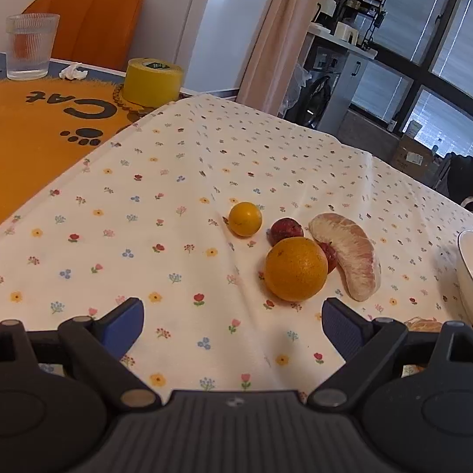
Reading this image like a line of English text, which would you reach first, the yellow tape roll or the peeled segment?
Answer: the yellow tape roll
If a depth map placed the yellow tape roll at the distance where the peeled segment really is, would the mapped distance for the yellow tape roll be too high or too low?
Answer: too low
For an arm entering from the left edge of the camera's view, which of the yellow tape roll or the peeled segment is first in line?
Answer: the yellow tape roll
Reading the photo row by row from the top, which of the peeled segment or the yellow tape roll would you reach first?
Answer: the yellow tape roll
